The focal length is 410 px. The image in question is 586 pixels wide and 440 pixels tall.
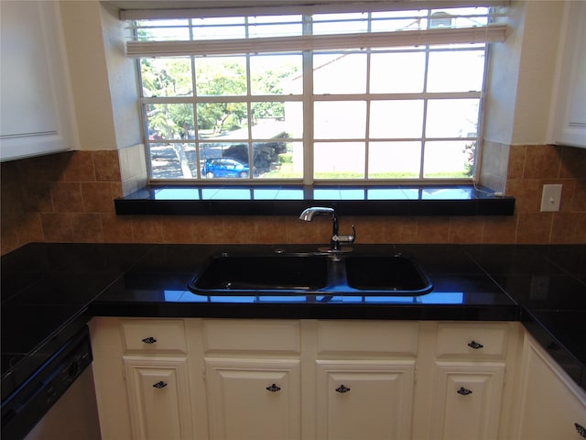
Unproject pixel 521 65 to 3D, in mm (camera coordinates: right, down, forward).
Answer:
(925, -625, 1664)

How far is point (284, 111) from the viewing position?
2.03 m

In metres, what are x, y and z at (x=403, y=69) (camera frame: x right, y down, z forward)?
(0.52, -0.71, 1.95)

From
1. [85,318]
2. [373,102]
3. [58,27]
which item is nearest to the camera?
[85,318]

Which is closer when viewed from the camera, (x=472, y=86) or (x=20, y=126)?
(x=20, y=126)

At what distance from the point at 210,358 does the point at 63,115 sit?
1.18 meters

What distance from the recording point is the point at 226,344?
4.77 feet

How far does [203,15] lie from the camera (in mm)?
1844

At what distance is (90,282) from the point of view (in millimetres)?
1544

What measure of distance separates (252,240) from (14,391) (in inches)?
41.9

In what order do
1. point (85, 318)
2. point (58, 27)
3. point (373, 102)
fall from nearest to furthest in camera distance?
point (85, 318)
point (58, 27)
point (373, 102)

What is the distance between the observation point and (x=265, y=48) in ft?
6.08

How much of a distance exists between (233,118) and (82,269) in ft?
3.22

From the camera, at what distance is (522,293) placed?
1401 millimetres

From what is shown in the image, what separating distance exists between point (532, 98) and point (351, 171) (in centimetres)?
83

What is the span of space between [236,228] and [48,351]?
0.91 m

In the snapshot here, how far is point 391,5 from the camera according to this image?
1773mm

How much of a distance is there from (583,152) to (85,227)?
2215mm

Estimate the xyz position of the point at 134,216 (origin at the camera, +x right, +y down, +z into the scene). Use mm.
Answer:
(-735, -15, 1902)

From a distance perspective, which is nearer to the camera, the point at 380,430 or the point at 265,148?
the point at 380,430

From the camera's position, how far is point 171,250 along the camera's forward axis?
187cm

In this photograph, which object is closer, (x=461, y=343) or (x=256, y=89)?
(x=461, y=343)

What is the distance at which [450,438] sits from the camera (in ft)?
4.88
